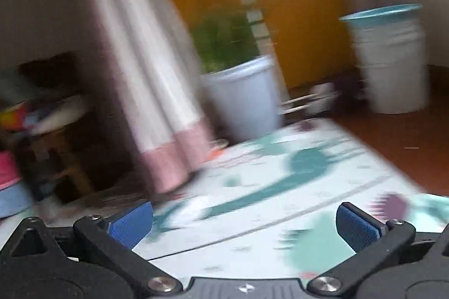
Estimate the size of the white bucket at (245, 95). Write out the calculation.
Real size ≈ 33.9 cm
Opposite edges: (237, 66), (260, 136)
Size in pixels = sqrt((260 - 237)^2 + (136 - 66)^2) = 74 px
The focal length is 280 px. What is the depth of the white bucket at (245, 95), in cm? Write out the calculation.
Distance from the camera = focal length * real size / size in pixels = 280 * 33.9 / 74 = 128.3 cm
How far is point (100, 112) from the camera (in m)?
1.399
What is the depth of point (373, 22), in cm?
92.1
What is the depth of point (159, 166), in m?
0.888
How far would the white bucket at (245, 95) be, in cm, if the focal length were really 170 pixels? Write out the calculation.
Distance from the camera = focal length * real size / size in pixels = 170 * 33.9 / 74 = 77.9 cm
